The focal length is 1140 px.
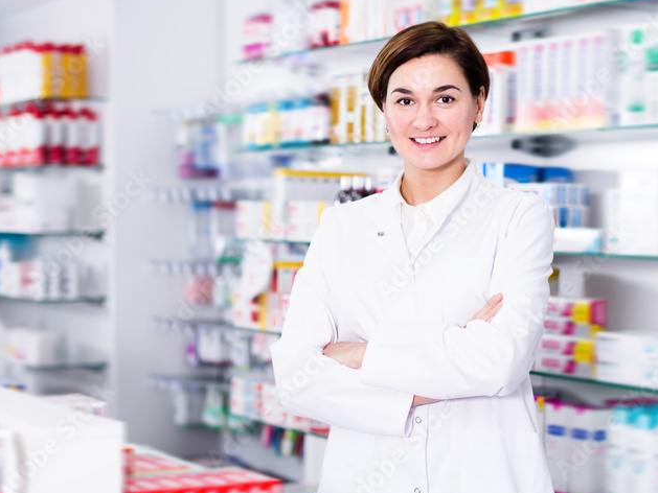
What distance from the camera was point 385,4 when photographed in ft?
14.6

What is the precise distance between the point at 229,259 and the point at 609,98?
9.47ft

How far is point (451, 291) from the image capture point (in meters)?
2.22

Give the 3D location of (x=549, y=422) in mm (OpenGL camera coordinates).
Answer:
(711, -568, -3673)

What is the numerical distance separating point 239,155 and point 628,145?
2.81 meters

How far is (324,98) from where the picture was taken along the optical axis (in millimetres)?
4922

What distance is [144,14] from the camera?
6614 millimetres

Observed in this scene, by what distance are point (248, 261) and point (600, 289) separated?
1.72m

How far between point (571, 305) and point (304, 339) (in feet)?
5.16

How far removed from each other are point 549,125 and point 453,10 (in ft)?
2.26

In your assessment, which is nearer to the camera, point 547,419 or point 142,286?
point 547,419

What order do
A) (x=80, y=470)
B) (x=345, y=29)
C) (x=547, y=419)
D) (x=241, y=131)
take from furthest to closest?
1. (x=241, y=131)
2. (x=345, y=29)
3. (x=547, y=419)
4. (x=80, y=470)

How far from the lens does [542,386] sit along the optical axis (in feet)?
13.1

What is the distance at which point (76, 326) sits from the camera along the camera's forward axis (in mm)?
7082

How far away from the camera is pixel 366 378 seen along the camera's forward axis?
7.05 feet

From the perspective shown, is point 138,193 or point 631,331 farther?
point 138,193

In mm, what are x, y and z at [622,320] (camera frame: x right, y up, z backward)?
(980, -246, -3809)

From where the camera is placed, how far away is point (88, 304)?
6.92 m

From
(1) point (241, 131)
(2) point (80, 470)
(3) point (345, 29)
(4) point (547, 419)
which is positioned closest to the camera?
(2) point (80, 470)

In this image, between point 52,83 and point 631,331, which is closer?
point 631,331

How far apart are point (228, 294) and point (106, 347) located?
3.57 feet

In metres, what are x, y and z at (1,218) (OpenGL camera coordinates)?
(-2.05, 0.17, -7.15)

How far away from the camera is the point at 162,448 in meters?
6.72
